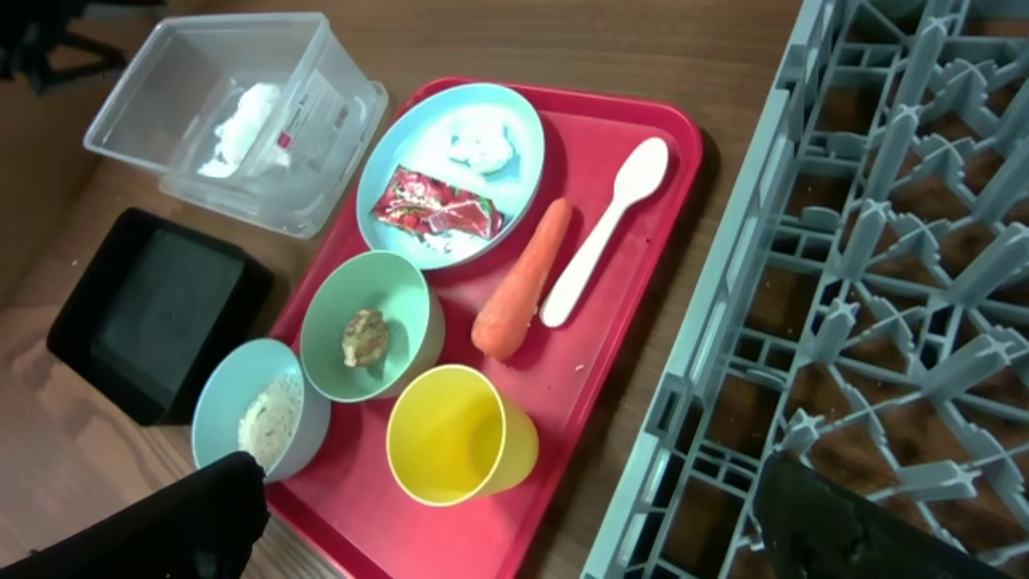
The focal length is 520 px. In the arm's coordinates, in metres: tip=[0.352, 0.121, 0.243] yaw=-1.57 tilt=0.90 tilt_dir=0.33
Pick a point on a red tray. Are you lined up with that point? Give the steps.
Red tray: pixel (388, 537)
Where the gripper would land, going straight down: (641, 499)
Error right in the image ≈ -0.195 m
Error up in the image ≈ -0.024 m
Image right, in the arm's axes = (cos(yaw), sin(yaw)) = (cos(-1.57), sin(-1.57)) = (0.001, -1.000)
Image up, in the arm's axes = (-sin(yaw), cos(yaw)) = (1.000, 0.001)
Move = error right · image right + error up · image up = -0.195 · (0.001, -1.000) + (-0.024) · (1.000, 0.001) = (-0.024, 0.195) m
New position = tip + move = (0.352, 0.121) + (-0.024, 0.195) = (0.328, 0.316) m
Distance to move = √((-0.024)² + 0.195²) = 0.196 m
Lined up (within 0.02 m)? 0.196 ≥ 0.02, so no
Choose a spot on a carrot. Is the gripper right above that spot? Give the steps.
Carrot: pixel (508, 311)
Where the gripper would land, going straight down: (641, 499)
Error right in the image ≈ -0.090 m
Error up in the image ≈ 0.123 m
Image right, in the arm's axes = (cos(yaw), sin(yaw)) = (cos(-1.57), sin(-1.57)) = (0.001, -1.000)
Image up, in the arm's axes = (-sin(yaw), cos(yaw)) = (1.000, 0.001)
Move = error right · image right + error up · image up = -0.090 · (0.001, -1.000) + 0.123 · (1.000, 0.001) = (0.123, 0.090) m
New position = tip + move = (0.352, 0.121) + (0.123, 0.090) = (0.475, 0.211) m
Distance to move = √(0.123² + 0.090²) = 0.152 m
Lined up (within 0.02 m)? 0.152 ≥ 0.02, so no
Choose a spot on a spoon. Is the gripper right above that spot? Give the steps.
Spoon: pixel (640, 174)
Where the gripper would land, going straight down: (641, 499)
Error right in the image ≈ 0.006 m
Error up in the image ≈ 0.223 m
Image right, in the arm's axes = (cos(yaw), sin(yaw)) = (cos(-1.57), sin(-1.57)) = (0.001, -1.000)
Image up, in the arm's axes = (-sin(yaw), cos(yaw)) = (1.000, 0.001)
Move = error right · image right + error up · image up = 0.006 · (0.001, -1.000) + 0.223 · (1.000, 0.001) = (0.223, -0.006) m
New position = tip + move = (0.352, 0.121) + (0.223, -0.006) = (0.575, 0.115) m
Distance to move = √(0.223² + (-0.006)²) = 0.223 m
Lined up (within 0.02 m)? 0.223 ≥ 0.02, so no
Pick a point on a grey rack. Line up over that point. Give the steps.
Grey rack: pixel (906, 298)
Where the gripper would land, going straight down: (641, 499)
Error right in the image ≈ 0.144 m
Error up in the image ≈ 0.107 m
Image right, in the arm's axes = (cos(yaw), sin(yaw)) = (cos(-1.57), sin(-1.57)) = (0.001, -1.000)
Image up, in the arm's axes = (-sin(yaw), cos(yaw)) = (1.000, 0.001)
Move = error right · image right + error up · image up = 0.144 · (0.001, -1.000) + 0.107 · (1.000, 0.001) = (0.107, -0.144) m
New position = tip + move = (0.352, 0.121) + (0.107, -0.144) = (0.459, -0.023) m
Distance to move = √(0.107² + (-0.144)²) = 0.179 m
Lined up to begin with (within 0.02 m)? 0.179 ≥ 0.02, so no
